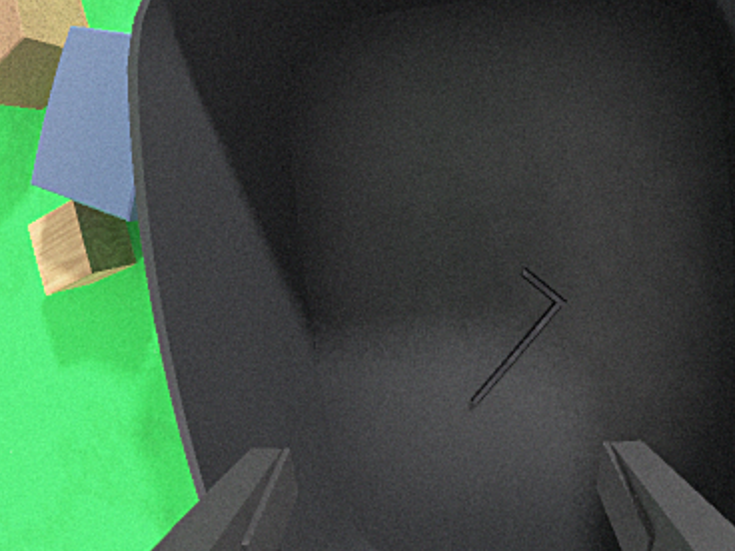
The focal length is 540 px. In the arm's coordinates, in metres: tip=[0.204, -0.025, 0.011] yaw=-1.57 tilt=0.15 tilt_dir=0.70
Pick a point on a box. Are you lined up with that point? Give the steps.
Box: at (14, 24)
Spot straight below the gripper: (467, 364)
Gap right in the image ≈ -0.150 m
Gap up in the image ≈ 0.125 m
Image right, in the arm's axes = (cos(yaw), sin(yaw)) = (cos(-1.57), sin(-1.57)) = (0.001, -1.000)
Image up, in the arm's axes = (-sin(yaw), cos(yaw)) = (1.000, 0.001)
Move = gap right × image right + gap up × image up = -0.150 × (0.001, -1.000) + 0.125 × (1.000, 0.001) = (0.125, 0.150) m
Goal = tip + move = (0.204, -0.025) + (0.125, 0.150) = (0.329, 0.125) m
Length of the move = √(0.125² + 0.150²) = 0.195 m
Lined up (within 0.02 m)? 0.195 ≥ 0.02, so no
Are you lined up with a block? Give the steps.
Block: at (88, 124)
Spot straight below the gripper: (467, 364)
Gap right in the image ≈ -0.106 m
Gap up in the image ≈ 0.081 m
Image right, in the arm's axes = (cos(yaw), sin(yaw)) = (cos(-1.57), sin(-1.57)) = (0.001, -1.000)
Image up, in the arm's axes = (-sin(yaw), cos(yaw)) = (1.000, 0.001)
Move = gap right × image right + gap up × image up = -0.106 × (0.001, -1.000) + 0.081 × (1.000, 0.001) = (0.081, 0.106) m
Goal = tip + move = (0.204, -0.025) + (0.081, 0.106) = (0.285, 0.081) m
Length of the move = √(0.081² + 0.106²) = 0.133 m
Lined up (within 0.02 m)? 0.133 ≥ 0.02, so no
